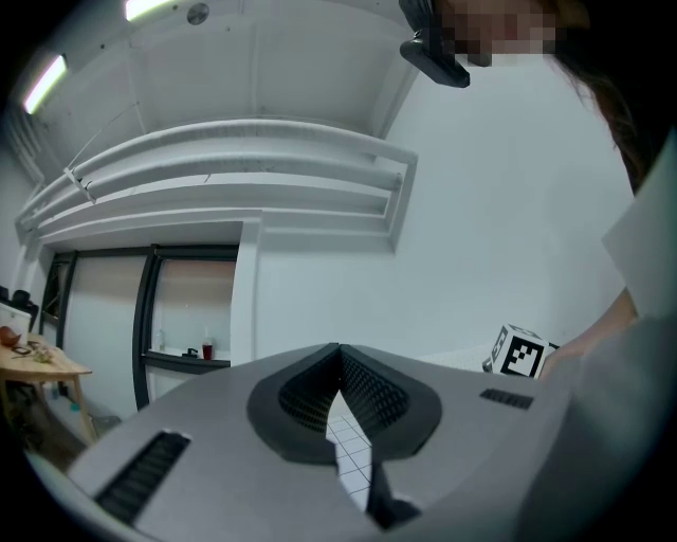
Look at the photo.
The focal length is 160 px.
[request] Checking: how far is point x=241, y=154 from point x=224, y=276 (millimetres)?
[reply] 857 mm
[request] Need depth of point x=267, y=346 from the camera. In millimetres, please.
[reply] 735 mm
[request] Which of these two is further from the camera: point x=224, y=276, point x=207, y=177?
[reply] point x=224, y=276
[request] How far does point x=241, y=154 lie from the point of view of this shot (millimetres)?
[reply] 715 mm
[request] Where along the depth axis is point x=447, y=357, counting from the camera (millimetres)?
[reply] 473 mm
[request] What's the camera's distance to point x=477, y=229 (millimetres)?
[reply] 549 mm
[request] Looking at this photo, what's the depth of point x=460, y=293 (millimetres)?
[reply] 635 mm
[request] What is the true 3D distance from point x=460, y=293 to point x=447, y=357 (millimetres)?
[reply] 314 mm
